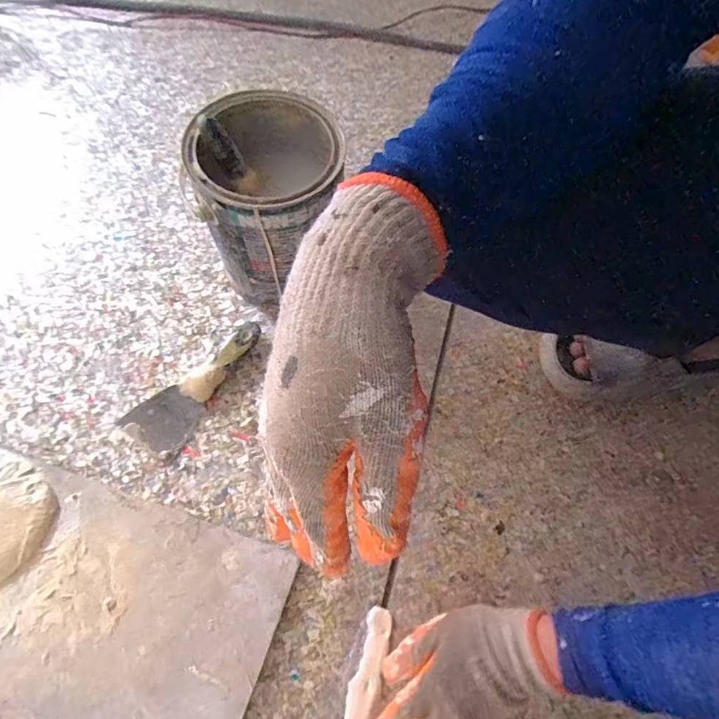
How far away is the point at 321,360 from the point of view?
17.9 cm

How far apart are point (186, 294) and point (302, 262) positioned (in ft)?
1.492

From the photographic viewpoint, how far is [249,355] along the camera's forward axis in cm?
55.9

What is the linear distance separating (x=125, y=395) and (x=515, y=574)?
49.1 cm

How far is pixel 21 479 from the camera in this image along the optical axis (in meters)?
0.467

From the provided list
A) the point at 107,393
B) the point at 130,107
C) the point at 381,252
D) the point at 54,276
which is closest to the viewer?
the point at 381,252

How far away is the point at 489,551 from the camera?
1.596 ft

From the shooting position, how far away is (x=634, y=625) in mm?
326

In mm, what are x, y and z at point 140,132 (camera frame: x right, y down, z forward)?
(-349, -361, 712)

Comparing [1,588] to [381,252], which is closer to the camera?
[381,252]

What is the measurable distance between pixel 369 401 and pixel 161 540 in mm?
388

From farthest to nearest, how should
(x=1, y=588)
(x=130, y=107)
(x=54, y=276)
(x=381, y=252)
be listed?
(x=130, y=107) > (x=54, y=276) > (x=1, y=588) > (x=381, y=252)

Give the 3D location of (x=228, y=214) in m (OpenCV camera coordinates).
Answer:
(-0.129, -0.143, 0.439)

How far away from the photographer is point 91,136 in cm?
70.3

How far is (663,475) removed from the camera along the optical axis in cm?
53.1

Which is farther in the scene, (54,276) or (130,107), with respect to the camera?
(130,107)

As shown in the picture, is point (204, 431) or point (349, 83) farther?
point (349, 83)

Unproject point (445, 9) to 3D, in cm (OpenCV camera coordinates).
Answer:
(17.0, -69.8, 89.2)

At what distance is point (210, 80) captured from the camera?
30.50 inches

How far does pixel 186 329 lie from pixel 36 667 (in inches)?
14.63

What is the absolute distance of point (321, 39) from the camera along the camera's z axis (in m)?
0.838

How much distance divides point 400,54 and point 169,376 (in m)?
0.722

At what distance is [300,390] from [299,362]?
12 mm
